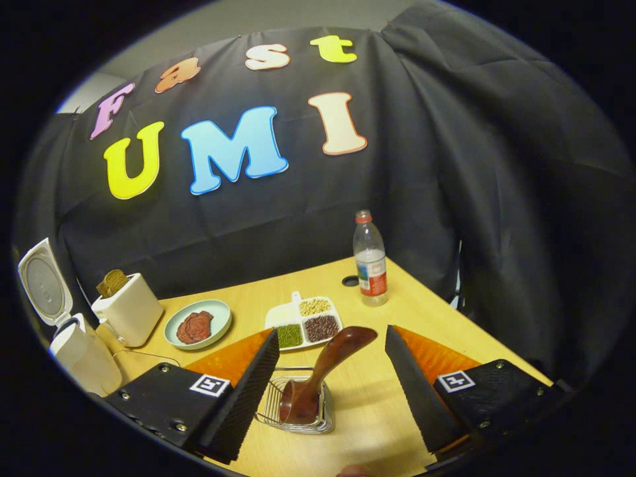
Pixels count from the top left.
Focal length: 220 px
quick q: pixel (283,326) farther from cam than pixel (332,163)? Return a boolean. false
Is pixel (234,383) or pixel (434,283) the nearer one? It's pixel (234,383).
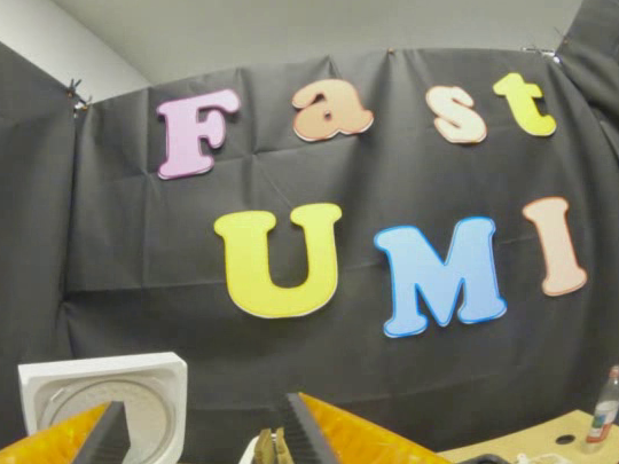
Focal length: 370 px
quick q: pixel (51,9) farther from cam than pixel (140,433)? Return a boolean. true
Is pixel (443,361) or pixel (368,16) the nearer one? It's pixel (443,361).
